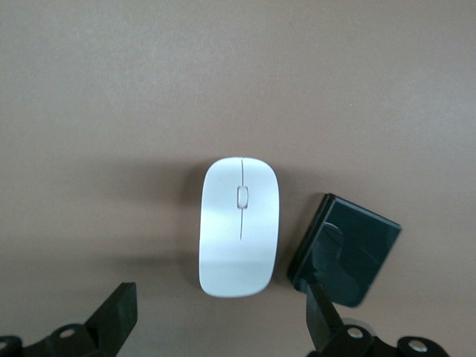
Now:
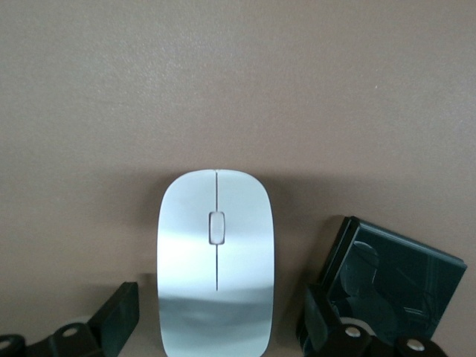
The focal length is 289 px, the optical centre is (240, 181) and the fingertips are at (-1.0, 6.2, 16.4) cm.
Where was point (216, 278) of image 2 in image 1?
[241, 231]
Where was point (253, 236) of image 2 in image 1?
[266, 203]
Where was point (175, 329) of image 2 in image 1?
[210, 265]
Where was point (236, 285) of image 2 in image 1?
[254, 236]
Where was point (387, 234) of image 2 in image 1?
[352, 206]
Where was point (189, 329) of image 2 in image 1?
[220, 266]
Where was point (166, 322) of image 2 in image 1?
[204, 260]
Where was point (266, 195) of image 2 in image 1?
[275, 176]
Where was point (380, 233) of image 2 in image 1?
[348, 205]
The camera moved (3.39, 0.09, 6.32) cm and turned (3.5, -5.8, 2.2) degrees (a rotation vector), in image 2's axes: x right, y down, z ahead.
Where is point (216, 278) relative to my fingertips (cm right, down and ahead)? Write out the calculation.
Same point in image 1: (241, 231)
Lens distortion: small
Without the rotation = (241, 231) rotated by (-3.5, 5.8, -2.2) degrees = (273, 249)
Disparity in x = 273 - 216 = 57 px
Pixels from centre = 273 - 240 = 33 px
Depth = (focal length * move right - pixels from centre * move ahead) / disparity = (289 * 3.39 - 33 * 6.32) / 57 = (979.71 - 208.56) / 57 = 771.15 / 57 = 13.5 cm
Right of the camera = (x - centre x) * depth / focal length = (216 - 240) * 13.5 / 289 = -1.1 cm
Down from the camera = (y - centre y) * depth / focal length = (278 - 181) * 13.5 / 289 = 4.5 cm
From the fingertips = (right, down, depth) - fingertips = (-1.1, 4.5, 13.5) - (-1.0, 6.2, 16.4) = (-0.1, -1.7, -2.9) cm
If I closed now, would that point be between the fingertips? no
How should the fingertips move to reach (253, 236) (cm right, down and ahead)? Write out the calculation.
Same point in image 1: (266, 203)
Lens distortion: small
Without the rotation = (266, 203) rotated by (-3.5, 5.8, -2.2) degrees = (297, 220)
Disparity in x = 297 - 253 = 44 px
Pixels from centre = 297 - 240 = 57 px
Depth = (focal length * move right - pixels from centre * move ahead) / disparity = (289 * 3.39 - 57 * 6.32) / 44 = (979.71 - 360.24) / 44 = 619.47 / 44 = 14.1 cm
Right of the camera = (x - centre x) * depth / focal length = (253 - 240) * 14.1 / 289 = 0.6 cm
Down from the camera = (y - centre y) * depth / focal length = (236 - 181) * 14.1 / 289 = 2.7 cm
From the fingertips = (right, down, depth) - fingertips = (0.6, 2.7, 14.1) - (-1.0, 6.2, 16.4) = (1.6, -3.5, -2.3) cm
If I closed now, would that point be between the fingertips? no
